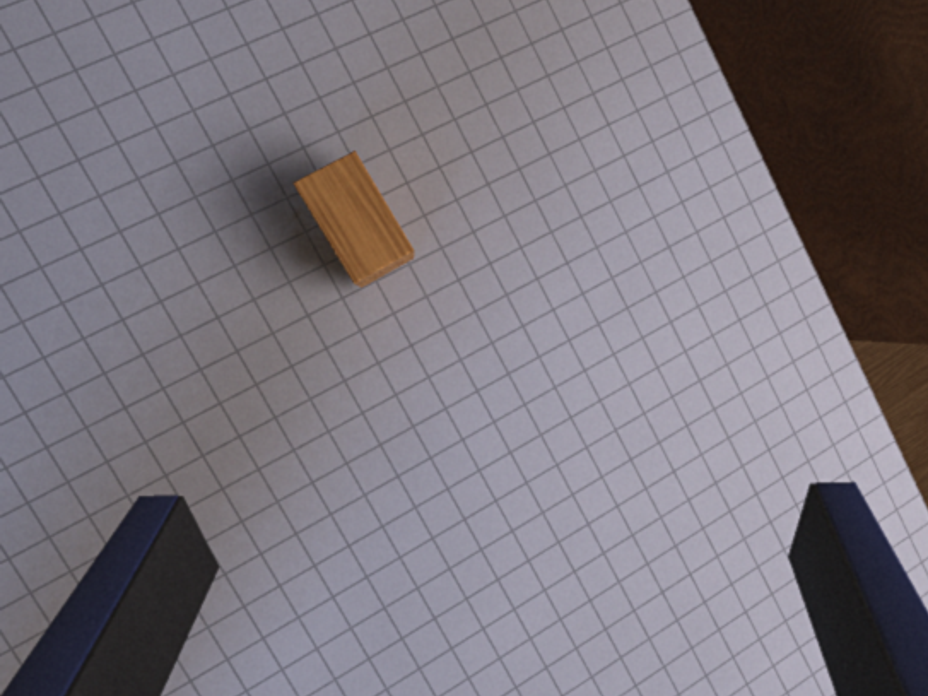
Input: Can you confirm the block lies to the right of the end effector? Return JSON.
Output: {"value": false}
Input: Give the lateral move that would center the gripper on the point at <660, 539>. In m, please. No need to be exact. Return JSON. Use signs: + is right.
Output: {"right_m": 0.06}
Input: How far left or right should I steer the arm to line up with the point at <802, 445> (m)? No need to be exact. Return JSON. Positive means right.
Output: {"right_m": 0.13}
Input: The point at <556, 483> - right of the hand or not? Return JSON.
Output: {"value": true}
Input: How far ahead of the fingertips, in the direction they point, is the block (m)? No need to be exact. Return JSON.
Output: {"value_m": 0.14}
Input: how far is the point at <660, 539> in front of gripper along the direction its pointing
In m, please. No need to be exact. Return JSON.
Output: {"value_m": 0.12}
